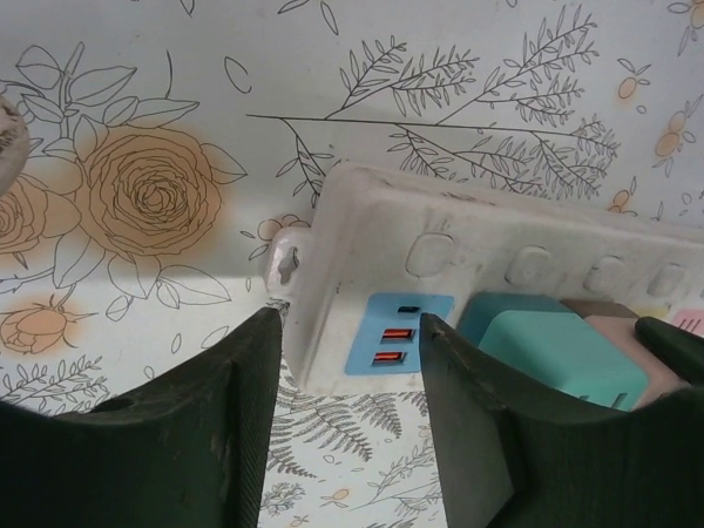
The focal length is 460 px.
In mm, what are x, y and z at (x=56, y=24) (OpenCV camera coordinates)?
(-71, -58, 108)

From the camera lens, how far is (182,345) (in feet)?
0.539

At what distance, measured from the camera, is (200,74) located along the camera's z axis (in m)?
0.124

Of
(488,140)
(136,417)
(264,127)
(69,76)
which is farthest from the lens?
(488,140)

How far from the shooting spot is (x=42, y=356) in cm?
14.7

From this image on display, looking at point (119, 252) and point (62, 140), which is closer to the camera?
point (62, 140)

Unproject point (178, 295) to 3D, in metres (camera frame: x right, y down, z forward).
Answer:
(-0.059, 0.011, 0.154)

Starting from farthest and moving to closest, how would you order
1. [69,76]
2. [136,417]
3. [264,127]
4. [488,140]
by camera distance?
[488,140] > [264,127] > [69,76] > [136,417]

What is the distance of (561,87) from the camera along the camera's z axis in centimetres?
17.0

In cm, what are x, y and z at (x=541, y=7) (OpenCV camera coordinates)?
(6.3, -8.5, 15.1)

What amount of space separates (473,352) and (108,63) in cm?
11.5

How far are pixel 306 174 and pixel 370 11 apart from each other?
0.052 m

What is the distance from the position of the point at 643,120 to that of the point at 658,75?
0.018 meters

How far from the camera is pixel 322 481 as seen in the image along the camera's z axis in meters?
0.235

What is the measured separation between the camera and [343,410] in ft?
0.699

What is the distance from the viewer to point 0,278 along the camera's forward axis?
0.429 feet

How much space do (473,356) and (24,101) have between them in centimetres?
12.6

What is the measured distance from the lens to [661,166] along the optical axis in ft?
0.691

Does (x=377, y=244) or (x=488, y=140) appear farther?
(x=488, y=140)

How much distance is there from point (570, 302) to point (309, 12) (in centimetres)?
14.0

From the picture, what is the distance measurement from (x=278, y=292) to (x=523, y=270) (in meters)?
0.089

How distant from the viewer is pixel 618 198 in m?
0.212

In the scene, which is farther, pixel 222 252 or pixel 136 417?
pixel 222 252
